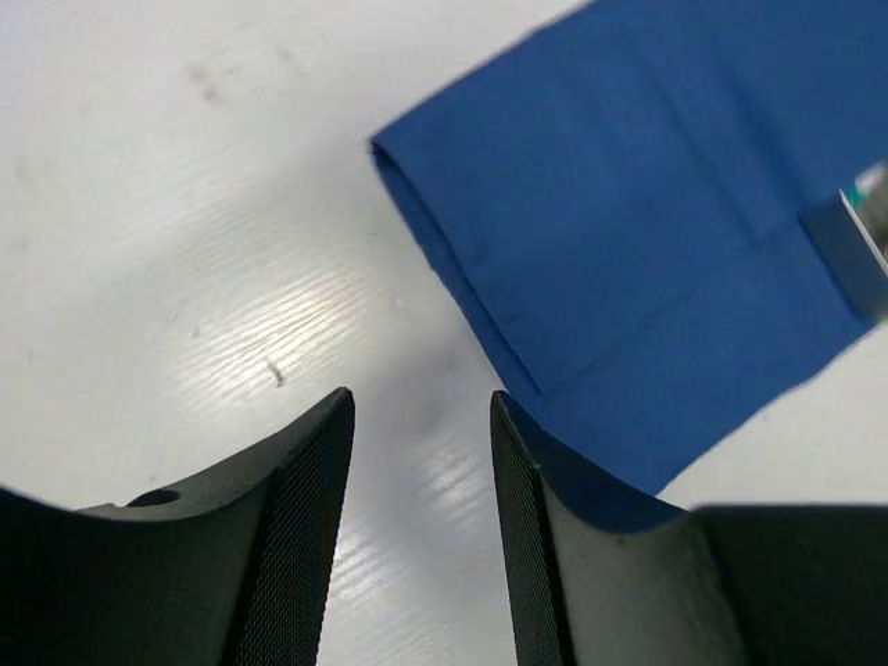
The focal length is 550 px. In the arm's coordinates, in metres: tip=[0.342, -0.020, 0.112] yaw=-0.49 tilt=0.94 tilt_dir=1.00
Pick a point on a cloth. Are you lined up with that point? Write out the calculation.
Cloth: at (602, 190)
Spot straight below the gripper: (408, 387)
Error right in the image ≈ 0.092 m
Error up in the image ≈ 0.095 m
Image right, in the arm's axes = (cos(yaw), sin(yaw)) = (cos(-0.49), sin(-0.49)) = (0.882, -0.471)
Image up, in the arm's axes = (-sin(yaw), cos(yaw)) = (0.471, 0.882)
Move = error right * image right + error up * image up = 0.092 * (0.882, -0.471) + 0.095 * (0.471, 0.882) = (0.126, 0.040) m
New position = tip + move = (0.342, -0.020) + (0.126, 0.040) = (0.468, 0.020) m
Length of the move = sqrt(0.126^2 + 0.040^2) = 0.132 m
Lined up (within 0.02 m)? 0.132 >= 0.02, so no
